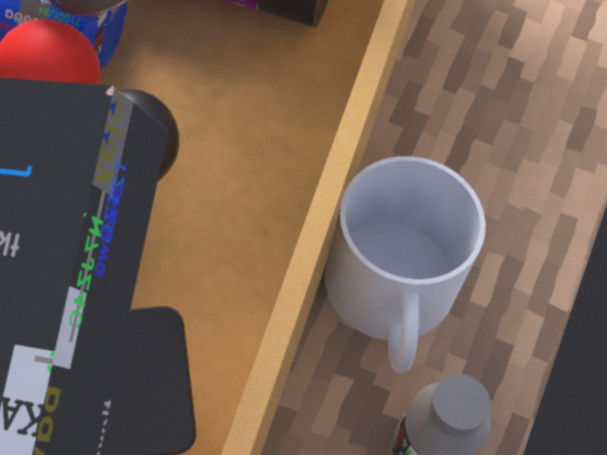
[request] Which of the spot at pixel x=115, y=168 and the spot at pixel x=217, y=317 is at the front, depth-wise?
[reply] The spot at pixel x=115, y=168.
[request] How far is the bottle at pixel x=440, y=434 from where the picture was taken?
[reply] 57.7 cm.
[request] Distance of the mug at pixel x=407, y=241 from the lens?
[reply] 72.0 cm.
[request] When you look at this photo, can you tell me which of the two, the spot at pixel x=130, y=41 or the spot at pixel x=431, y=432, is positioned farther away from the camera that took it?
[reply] The spot at pixel x=130, y=41.
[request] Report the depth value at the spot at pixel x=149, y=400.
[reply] 56.2 cm.
